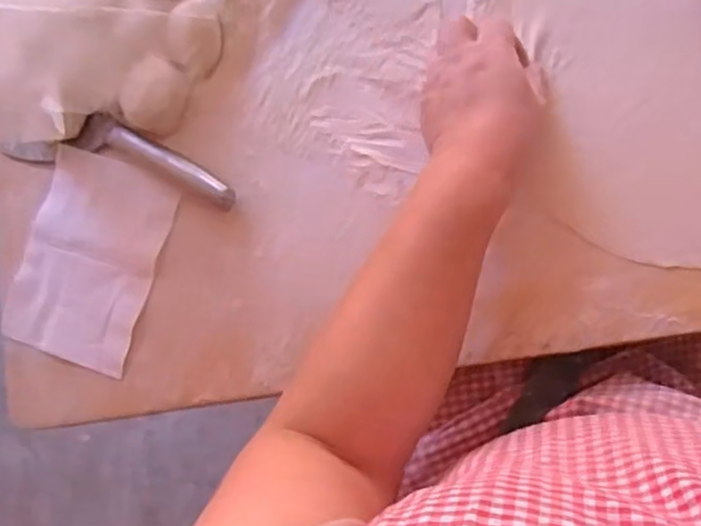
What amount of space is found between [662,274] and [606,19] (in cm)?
17.3

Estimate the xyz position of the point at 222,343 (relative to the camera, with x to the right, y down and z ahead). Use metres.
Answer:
(-0.087, 0.060, 0.501)

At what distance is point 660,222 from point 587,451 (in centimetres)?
18.5

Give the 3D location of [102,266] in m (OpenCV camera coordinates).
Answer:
(-0.178, 0.007, 0.540)

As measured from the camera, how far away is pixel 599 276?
0.439 meters

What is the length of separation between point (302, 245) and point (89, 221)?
164mm

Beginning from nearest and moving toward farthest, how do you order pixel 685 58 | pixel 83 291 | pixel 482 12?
1. pixel 685 58
2. pixel 482 12
3. pixel 83 291

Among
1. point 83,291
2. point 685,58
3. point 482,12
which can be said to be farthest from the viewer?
point 83,291

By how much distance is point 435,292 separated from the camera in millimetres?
373

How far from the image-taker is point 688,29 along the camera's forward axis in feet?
1.439

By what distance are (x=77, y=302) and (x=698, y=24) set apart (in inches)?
18.71

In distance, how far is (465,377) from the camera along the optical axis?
480 millimetres

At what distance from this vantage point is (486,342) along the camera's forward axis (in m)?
0.451

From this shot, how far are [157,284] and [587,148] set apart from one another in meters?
0.319

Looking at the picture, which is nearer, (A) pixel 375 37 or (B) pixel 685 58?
(B) pixel 685 58

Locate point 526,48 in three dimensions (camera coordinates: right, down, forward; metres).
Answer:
(0.122, -0.141, 0.471)

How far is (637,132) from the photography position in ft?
1.453

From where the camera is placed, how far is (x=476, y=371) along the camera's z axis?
480mm

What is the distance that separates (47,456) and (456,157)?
919 millimetres

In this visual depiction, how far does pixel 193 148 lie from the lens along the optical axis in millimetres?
531

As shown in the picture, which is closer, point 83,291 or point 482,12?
point 482,12

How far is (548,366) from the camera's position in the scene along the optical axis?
0.469 meters
